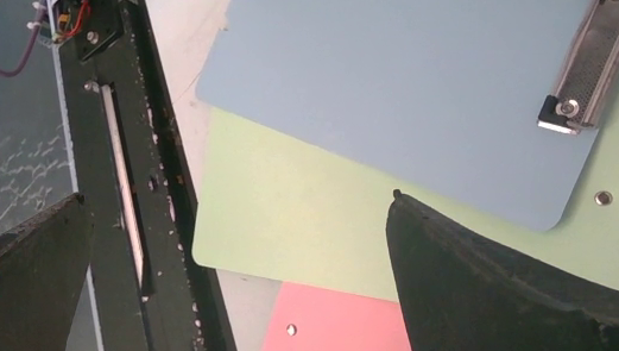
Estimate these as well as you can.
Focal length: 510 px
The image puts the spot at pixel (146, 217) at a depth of 47 cm.
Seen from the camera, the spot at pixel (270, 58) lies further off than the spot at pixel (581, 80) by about 12 cm.
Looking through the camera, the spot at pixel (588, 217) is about 30 cm away.
